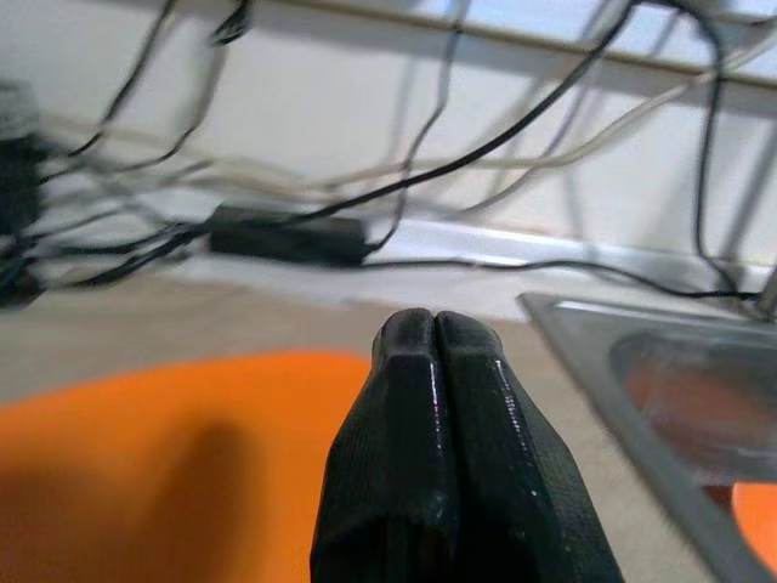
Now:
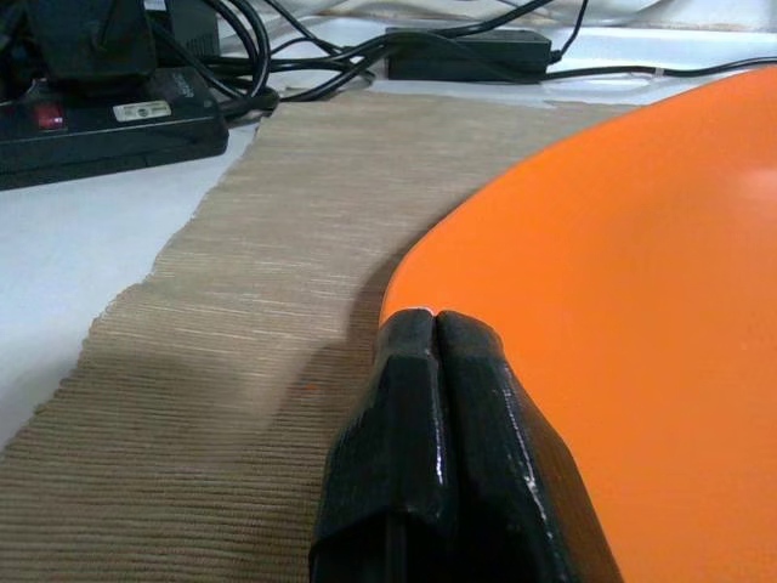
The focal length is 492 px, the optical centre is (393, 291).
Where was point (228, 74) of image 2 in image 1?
[10, 251]
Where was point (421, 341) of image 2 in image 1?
on the gripper
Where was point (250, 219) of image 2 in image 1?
out of view
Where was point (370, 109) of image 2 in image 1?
[153, 301]
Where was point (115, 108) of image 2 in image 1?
out of view
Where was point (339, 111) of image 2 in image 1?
[117, 301]
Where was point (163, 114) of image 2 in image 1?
out of view
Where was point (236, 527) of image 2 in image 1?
out of view
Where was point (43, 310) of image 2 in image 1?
out of view
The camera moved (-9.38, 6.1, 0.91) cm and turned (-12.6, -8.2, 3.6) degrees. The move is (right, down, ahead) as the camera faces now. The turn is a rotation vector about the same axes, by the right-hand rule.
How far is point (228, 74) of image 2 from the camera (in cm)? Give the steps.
In image 1: (10, 251)
Lens distortion: small
Corrected for the turn = (10, 251) rotated by (12.6, 8.2, -3.6) degrees = (97, 169)
Disparity in x = 97 - 228 = -131 px
Pixels from centre = 97 - 393 = -296 px
Depth = (focal length * move right - pixels from centre * move ahead) / disparity = (492 * (-9.38) - (-296) * 0.91) / (-131) = (-4614.96 - (-269.36)) / (-131) = -4345.6 / (-131) = 33.2 cm
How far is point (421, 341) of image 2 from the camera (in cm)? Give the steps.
In image 1: it moves with the camera, so can't triangulate
Depth ≈ 8.1 cm
